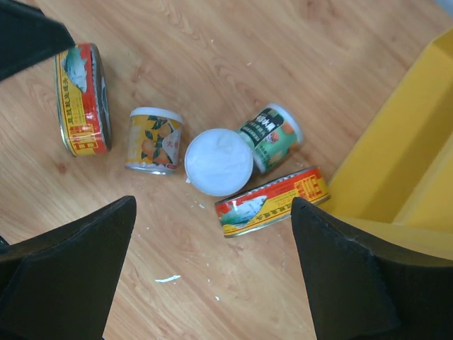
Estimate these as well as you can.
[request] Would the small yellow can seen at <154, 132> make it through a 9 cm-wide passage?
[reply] yes
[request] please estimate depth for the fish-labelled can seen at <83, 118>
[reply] 31.8 cm
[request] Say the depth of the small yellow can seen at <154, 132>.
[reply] 32.5 cm
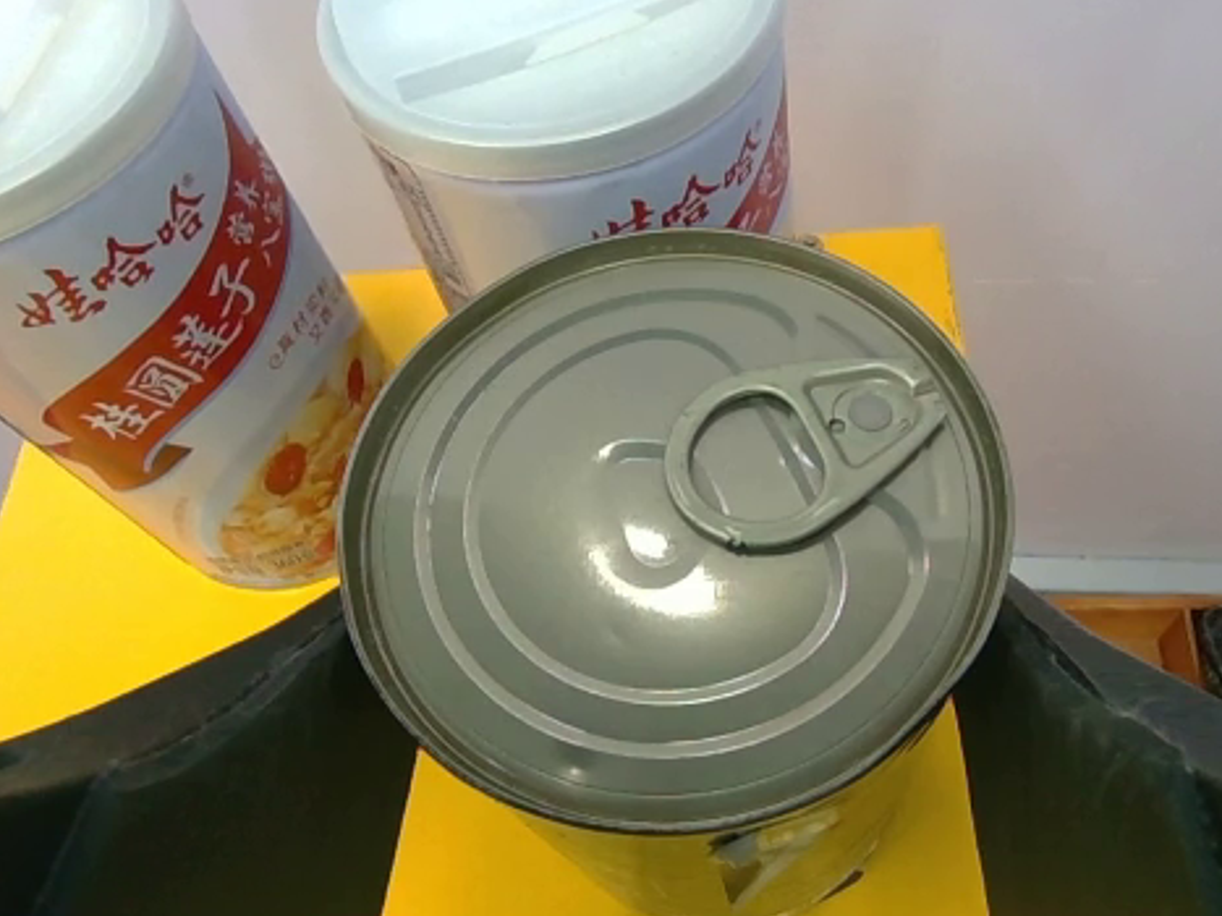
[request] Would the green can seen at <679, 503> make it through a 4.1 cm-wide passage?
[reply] no
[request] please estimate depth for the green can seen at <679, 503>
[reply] 10.8 cm
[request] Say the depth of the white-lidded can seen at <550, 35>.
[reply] 13.5 cm
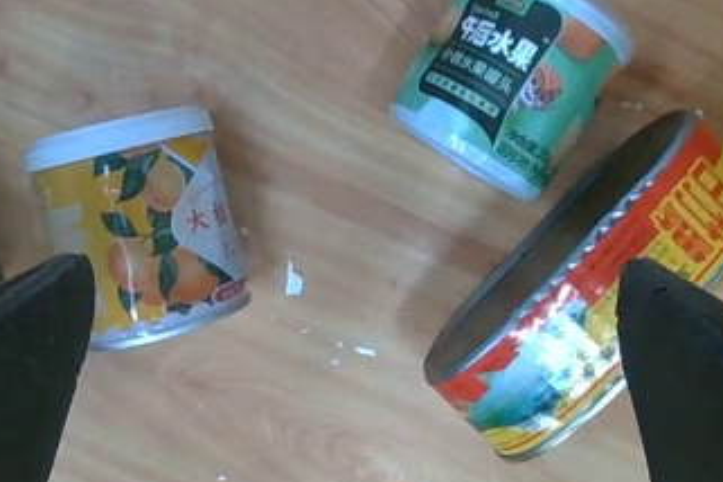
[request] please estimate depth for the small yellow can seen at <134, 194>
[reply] 29.1 cm
